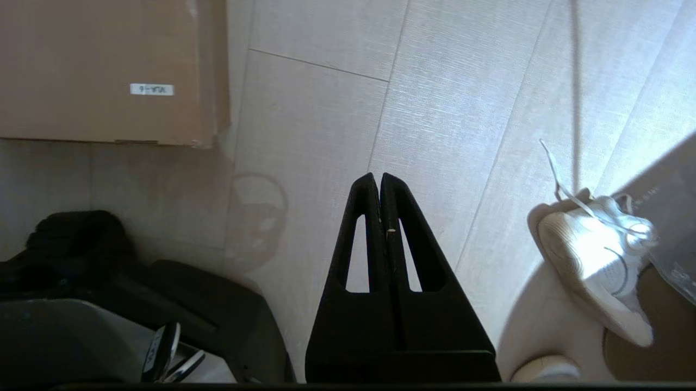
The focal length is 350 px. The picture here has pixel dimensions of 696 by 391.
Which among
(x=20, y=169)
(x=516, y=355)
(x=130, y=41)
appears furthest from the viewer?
(x=516, y=355)

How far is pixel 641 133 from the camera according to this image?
580 millimetres

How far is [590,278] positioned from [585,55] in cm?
34.8

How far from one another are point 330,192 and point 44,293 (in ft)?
1.19

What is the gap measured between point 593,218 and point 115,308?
636mm

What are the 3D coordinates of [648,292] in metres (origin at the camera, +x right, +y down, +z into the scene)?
(0.555, 0.178, 0.643)

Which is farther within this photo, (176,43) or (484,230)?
(484,230)

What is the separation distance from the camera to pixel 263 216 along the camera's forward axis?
22.23 inches

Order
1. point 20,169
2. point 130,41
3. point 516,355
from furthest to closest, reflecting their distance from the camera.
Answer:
point 516,355, point 20,169, point 130,41

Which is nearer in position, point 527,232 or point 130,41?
point 130,41

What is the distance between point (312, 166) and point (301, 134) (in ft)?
0.17

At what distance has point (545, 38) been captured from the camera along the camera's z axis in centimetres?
52.4

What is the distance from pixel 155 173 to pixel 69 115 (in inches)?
7.28

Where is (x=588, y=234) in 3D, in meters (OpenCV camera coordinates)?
(0.367, 0.057, 0.532)

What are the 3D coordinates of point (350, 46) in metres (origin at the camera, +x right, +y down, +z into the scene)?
(0.003, -0.215, 0.498)

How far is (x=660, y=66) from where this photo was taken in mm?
549

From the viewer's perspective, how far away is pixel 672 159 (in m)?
0.59

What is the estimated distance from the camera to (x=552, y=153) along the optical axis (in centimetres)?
58.0

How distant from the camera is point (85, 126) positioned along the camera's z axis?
35.2 cm

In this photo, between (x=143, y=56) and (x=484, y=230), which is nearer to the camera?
(x=143, y=56)

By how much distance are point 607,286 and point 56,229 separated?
0.80 metres

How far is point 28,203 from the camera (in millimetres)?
528

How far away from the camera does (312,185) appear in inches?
22.00
